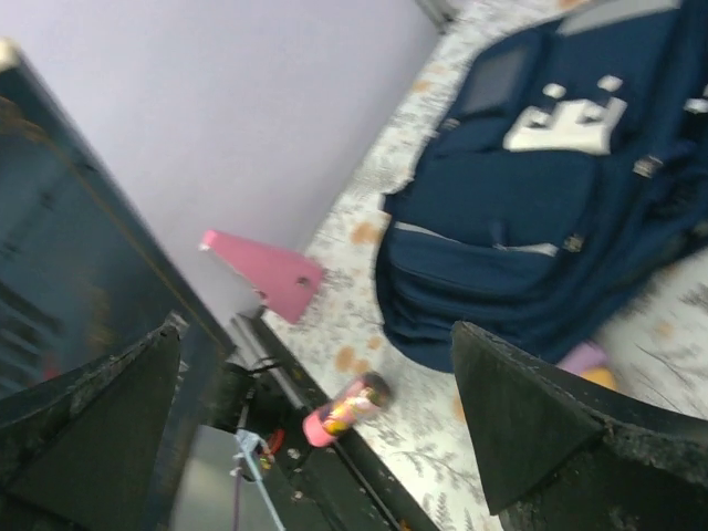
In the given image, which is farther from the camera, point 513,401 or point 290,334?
point 290,334

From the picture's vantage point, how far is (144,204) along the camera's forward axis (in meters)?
0.82

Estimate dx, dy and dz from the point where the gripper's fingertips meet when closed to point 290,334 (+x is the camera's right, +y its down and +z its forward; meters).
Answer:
(-0.096, 0.096, 0.651)

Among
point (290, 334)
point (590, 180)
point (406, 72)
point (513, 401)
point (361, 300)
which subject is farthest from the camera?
point (406, 72)

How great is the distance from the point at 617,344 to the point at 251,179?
67.0 centimetres

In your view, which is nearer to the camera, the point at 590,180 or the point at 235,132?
the point at 590,180

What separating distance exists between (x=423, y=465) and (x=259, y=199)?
589 millimetres

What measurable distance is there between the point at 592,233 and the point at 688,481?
0.42m

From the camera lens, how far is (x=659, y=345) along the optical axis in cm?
42.1

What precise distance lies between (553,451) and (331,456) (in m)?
0.57

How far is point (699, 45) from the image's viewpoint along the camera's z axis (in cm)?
44.6

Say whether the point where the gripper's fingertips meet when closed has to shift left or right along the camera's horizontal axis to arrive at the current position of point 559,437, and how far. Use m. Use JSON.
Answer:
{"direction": "right", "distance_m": 0.048}

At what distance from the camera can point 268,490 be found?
0.66 meters

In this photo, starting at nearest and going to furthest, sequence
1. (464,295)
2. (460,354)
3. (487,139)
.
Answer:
(460,354) → (464,295) → (487,139)

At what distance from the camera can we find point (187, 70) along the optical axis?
780 mm

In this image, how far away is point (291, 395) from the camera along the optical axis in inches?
28.30

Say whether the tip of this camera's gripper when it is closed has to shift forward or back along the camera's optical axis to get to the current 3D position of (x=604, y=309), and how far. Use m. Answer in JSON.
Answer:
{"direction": "forward", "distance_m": 0.282}

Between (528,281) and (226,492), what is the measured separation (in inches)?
22.09

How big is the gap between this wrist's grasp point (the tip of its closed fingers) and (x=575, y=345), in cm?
36.6

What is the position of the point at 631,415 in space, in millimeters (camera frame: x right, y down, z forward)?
(43, 23, 77)

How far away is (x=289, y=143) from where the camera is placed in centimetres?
91.4

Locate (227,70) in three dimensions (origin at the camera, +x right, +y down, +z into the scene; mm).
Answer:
(-220, -337, 812)

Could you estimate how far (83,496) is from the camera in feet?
0.28

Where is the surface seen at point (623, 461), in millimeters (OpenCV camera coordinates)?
(37, 27, 67)

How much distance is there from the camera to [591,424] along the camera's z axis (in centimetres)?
7.5

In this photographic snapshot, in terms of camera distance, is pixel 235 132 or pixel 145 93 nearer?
pixel 145 93

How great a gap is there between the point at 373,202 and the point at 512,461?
2.370 ft
